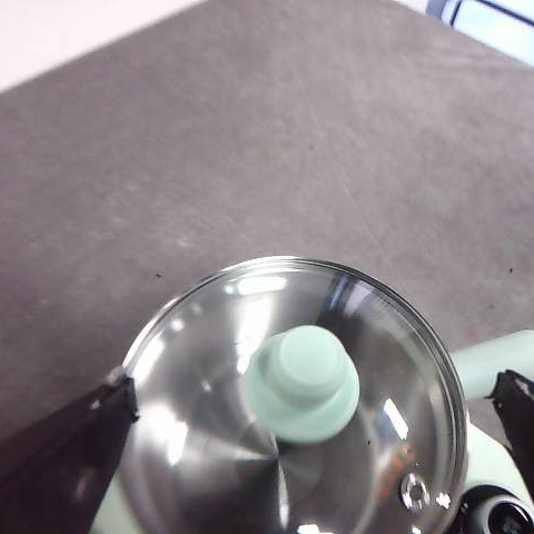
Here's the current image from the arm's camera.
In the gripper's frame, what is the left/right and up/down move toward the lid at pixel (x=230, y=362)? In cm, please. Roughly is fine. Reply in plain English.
The in-plane displacement from the gripper axis to the lid at pixel (x=230, y=362) amounts to 4 cm left and 5 cm down.
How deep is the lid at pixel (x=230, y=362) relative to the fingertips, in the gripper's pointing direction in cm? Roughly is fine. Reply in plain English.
Ignoring sideways offset, the lid at pixel (x=230, y=362) is ahead of the fingertips along the gripper's pointing direction by 9 cm.
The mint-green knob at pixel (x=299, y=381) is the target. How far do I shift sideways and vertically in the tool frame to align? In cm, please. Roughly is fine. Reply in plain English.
To line the gripper up with the mint-green knob at pixel (x=299, y=381) in its own frame, it should move 1 cm left and 4 cm down.
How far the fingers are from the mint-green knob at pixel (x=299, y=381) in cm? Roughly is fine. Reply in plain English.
The distance from the fingertips to the mint-green knob at pixel (x=299, y=381) is 7 cm.
